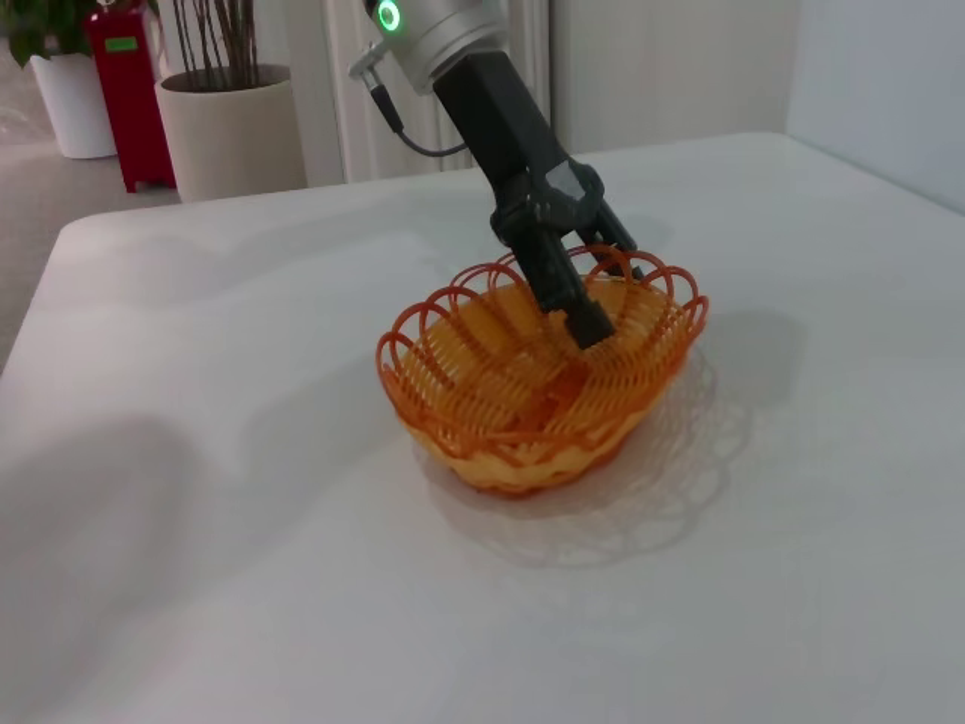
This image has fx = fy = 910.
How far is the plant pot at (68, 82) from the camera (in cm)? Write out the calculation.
True size ≈ 34.9 cm
Edges: (61, 55), (87, 158)
Apparent size = √((87 - 61)² + (158 - 55)²) = 106 px
Distance = focal length · true size / apparent size = 910 · 34.9 / 106 = 299.6 cm
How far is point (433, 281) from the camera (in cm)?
55.3
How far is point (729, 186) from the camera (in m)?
0.68
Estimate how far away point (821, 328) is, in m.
0.47
